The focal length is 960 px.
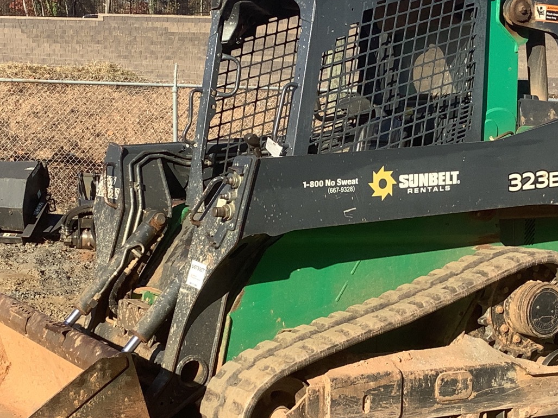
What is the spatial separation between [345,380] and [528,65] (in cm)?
215

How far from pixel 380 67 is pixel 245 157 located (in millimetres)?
975

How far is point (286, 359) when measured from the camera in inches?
161

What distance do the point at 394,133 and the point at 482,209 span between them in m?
0.57

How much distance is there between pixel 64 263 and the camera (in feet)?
31.6

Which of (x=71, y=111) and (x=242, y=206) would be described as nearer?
(x=242, y=206)

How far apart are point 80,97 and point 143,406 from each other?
51.8 ft

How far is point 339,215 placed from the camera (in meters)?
4.25

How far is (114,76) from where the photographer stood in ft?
74.6

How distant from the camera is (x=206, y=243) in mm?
4144

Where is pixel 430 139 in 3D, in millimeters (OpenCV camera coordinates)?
(765, -349, 4851)

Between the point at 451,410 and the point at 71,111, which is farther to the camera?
the point at 71,111

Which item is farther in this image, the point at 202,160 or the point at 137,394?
the point at 202,160

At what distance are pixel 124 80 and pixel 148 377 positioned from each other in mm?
19008

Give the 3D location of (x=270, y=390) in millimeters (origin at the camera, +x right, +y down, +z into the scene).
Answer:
(-35, 793, 4178)

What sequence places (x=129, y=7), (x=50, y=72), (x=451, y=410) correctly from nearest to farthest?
1. (x=451, y=410)
2. (x=50, y=72)
3. (x=129, y=7)

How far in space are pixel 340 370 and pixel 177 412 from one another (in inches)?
30.8

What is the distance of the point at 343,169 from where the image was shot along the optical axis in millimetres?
4248

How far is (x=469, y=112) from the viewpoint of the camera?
4913 mm

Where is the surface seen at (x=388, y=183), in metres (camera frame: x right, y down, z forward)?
(0.50, -0.11, 4.36)

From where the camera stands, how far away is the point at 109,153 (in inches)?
201

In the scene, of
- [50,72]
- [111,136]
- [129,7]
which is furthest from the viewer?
[129,7]

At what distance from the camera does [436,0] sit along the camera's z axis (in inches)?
186
